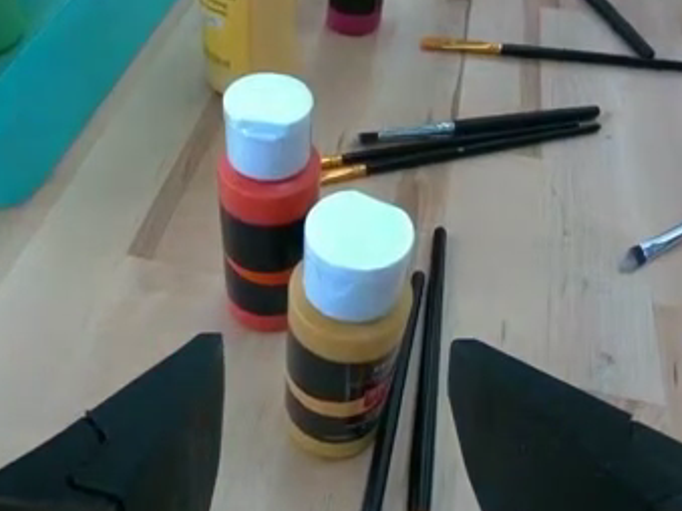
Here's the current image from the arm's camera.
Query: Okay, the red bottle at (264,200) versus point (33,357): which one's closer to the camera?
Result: The red bottle at (264,200)
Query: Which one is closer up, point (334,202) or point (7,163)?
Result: Point (334,202)
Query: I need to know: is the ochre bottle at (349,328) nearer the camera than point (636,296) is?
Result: Yep
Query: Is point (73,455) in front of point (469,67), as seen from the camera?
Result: Yep
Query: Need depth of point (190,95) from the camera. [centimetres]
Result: 32.5 cm
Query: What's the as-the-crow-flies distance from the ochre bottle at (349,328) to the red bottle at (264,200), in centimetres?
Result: 5.5 cm
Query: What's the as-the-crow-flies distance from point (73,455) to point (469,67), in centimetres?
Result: 34.5 cm
